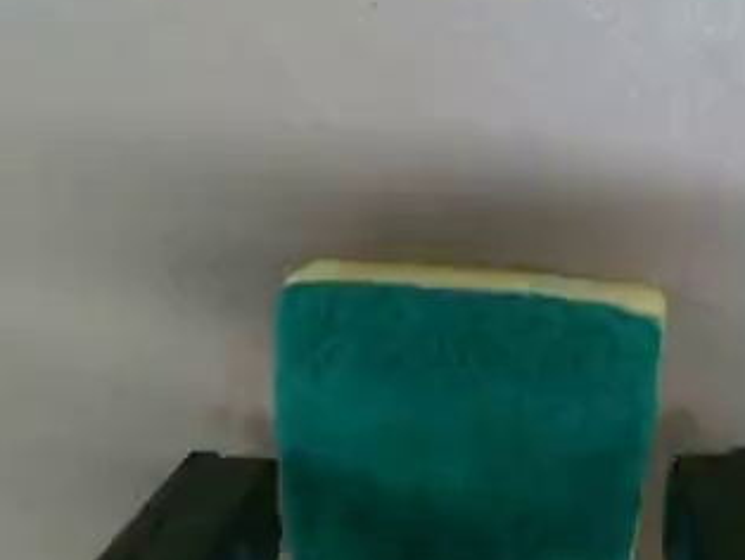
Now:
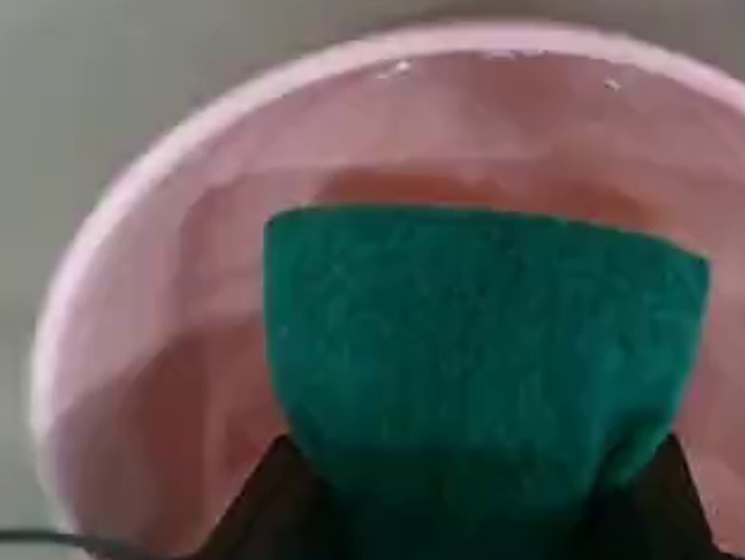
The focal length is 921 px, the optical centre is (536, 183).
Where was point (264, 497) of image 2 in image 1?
on the gripper
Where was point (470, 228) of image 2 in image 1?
moved
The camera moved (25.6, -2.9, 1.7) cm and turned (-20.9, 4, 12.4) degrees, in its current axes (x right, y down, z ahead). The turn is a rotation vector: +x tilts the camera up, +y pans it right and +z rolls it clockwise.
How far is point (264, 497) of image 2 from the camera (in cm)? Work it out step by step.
In image 1: it moves with the camera, so can't triangulate
Estimated depth: about 12.0 cm
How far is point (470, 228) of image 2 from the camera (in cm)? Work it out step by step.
In image 1: it moved, so can't triangulate
Estimated depth: about 12.3 cm
